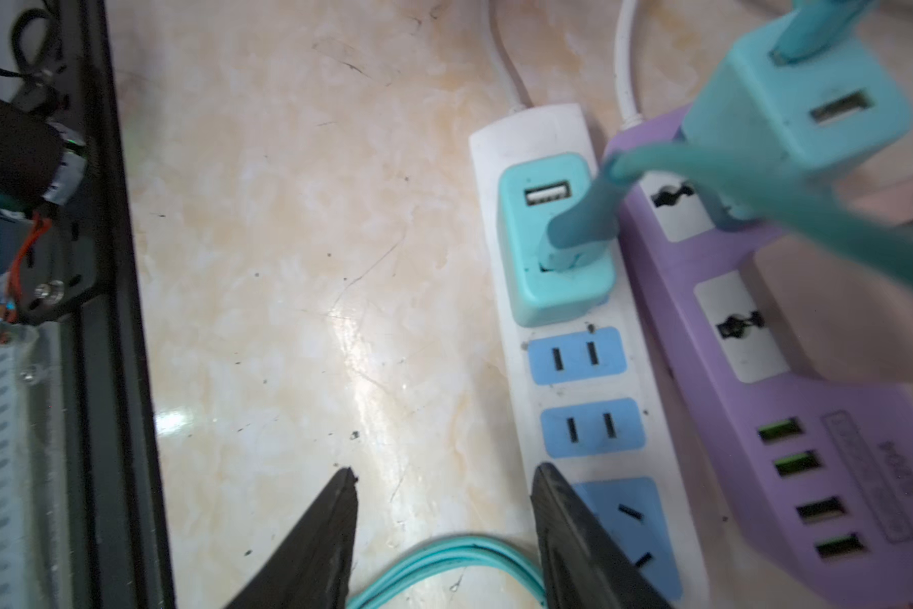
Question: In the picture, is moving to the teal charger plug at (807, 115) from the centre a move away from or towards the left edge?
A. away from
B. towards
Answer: A

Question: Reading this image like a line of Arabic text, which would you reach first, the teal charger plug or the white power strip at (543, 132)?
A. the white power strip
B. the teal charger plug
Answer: B

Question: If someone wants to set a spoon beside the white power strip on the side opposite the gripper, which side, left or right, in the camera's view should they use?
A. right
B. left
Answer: A

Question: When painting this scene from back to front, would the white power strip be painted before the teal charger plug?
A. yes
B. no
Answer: A

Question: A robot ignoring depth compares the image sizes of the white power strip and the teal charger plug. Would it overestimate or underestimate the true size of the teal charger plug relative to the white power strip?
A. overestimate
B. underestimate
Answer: A

